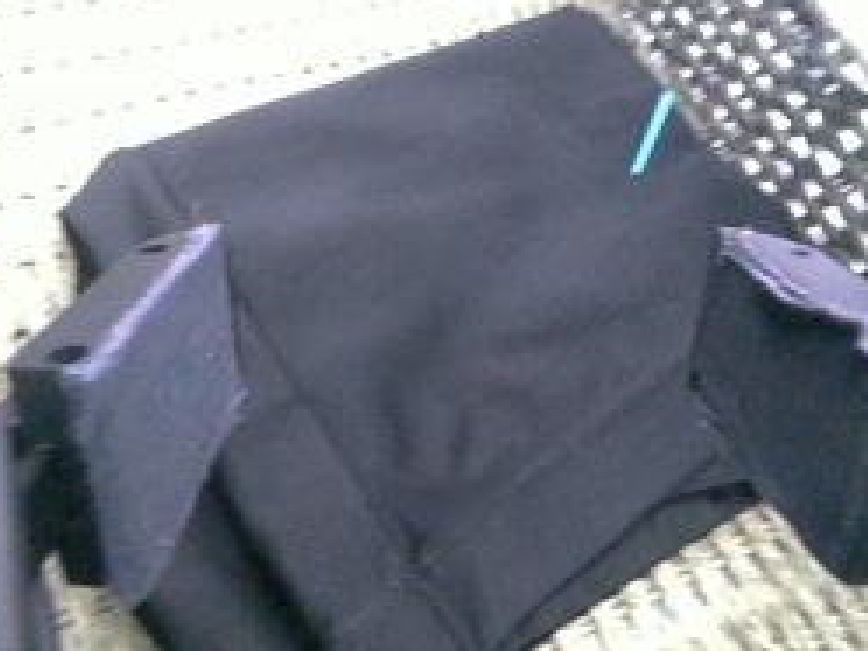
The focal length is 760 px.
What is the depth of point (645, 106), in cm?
25.0
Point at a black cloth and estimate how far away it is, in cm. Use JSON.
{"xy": [470, 467], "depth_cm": 18.3}
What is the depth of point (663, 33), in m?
0.284
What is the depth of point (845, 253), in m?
0.237
